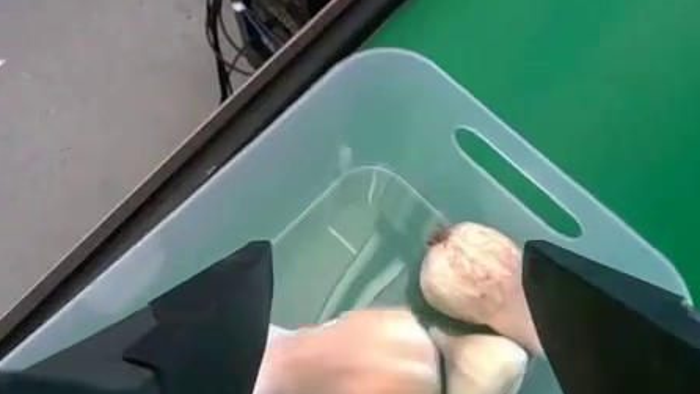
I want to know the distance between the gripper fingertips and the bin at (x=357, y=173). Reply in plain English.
The gap from the gripper tips to the bin at (x=357, y=173) is around 13.4 centimeters.
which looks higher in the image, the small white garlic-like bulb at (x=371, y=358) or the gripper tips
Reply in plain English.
The gripper tips are higher in the image.
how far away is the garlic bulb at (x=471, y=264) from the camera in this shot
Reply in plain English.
In this image, the depth of the garlic bulb at (x=471, y=264) is roughly 19.2 centimeters.
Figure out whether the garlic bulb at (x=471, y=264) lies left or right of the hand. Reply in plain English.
Relative to my fingers, the garlic bulb at (x=471, y=264) is on my right.
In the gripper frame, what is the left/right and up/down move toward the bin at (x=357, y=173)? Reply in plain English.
To center the bin at (x=357, y=173) on the tool axis, the gripper moves 0.9 centimeters to the left and 2.2 centimeters down.
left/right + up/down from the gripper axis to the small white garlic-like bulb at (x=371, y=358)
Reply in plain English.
Aligning the claw with the small white garlic-like bulb at (x=371, y=358) in the tool frame takes 0.5 centimeters to the left and 4.9 centimeters down.
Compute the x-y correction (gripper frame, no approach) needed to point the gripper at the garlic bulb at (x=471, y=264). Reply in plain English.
Aligning the claw with the garlic bulb at (x=471, y=264) in the gripper frame takes 3.5 centimeters to the right and 3.9 centimeters down.
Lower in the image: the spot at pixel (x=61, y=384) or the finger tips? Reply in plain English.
In the image, the spot at pixel (x=61, y=384) appears lower than the finger tips.
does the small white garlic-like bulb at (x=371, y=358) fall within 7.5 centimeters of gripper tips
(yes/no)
yes
